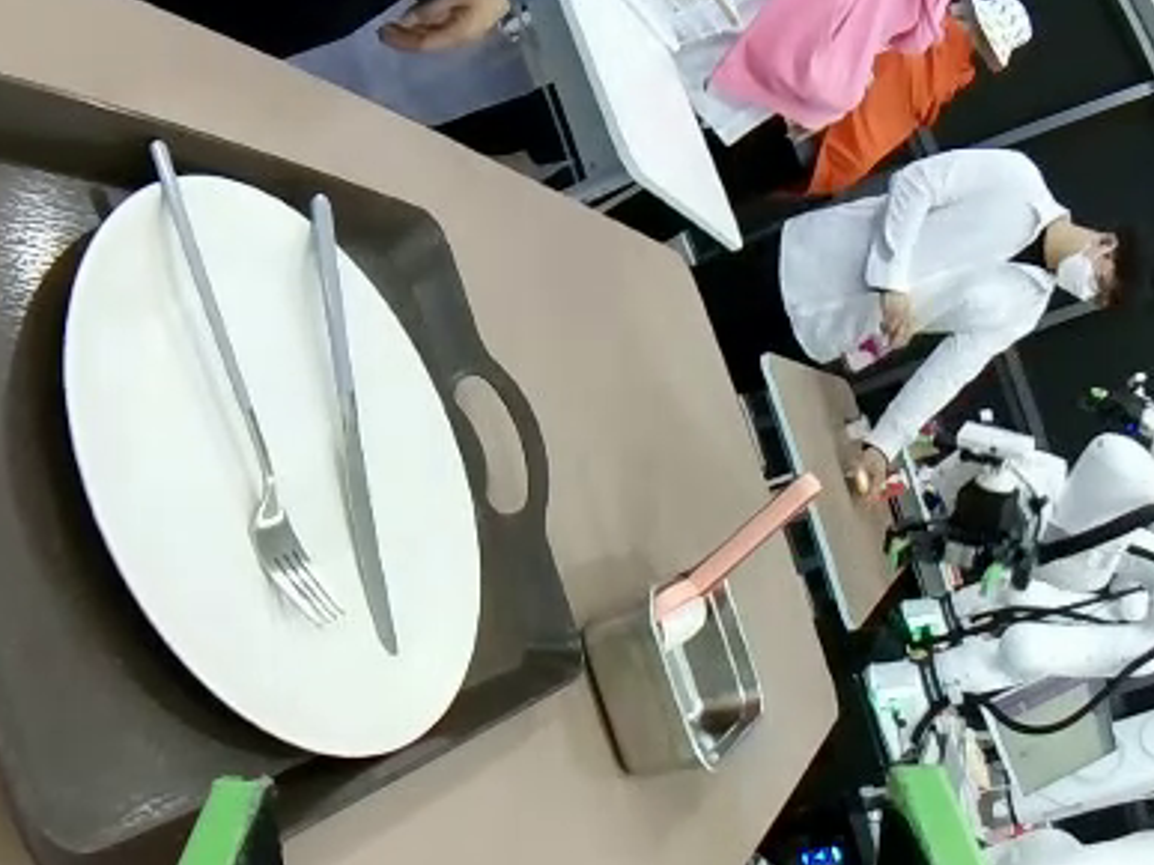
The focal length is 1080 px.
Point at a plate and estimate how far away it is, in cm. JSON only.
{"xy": [162, 445], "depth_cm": 38.0}
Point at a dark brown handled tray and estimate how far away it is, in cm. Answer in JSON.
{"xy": [4, 171], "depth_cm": 36.0}
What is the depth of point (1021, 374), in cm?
473.1
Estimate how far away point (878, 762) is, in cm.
214.0
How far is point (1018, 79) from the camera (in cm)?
459.4
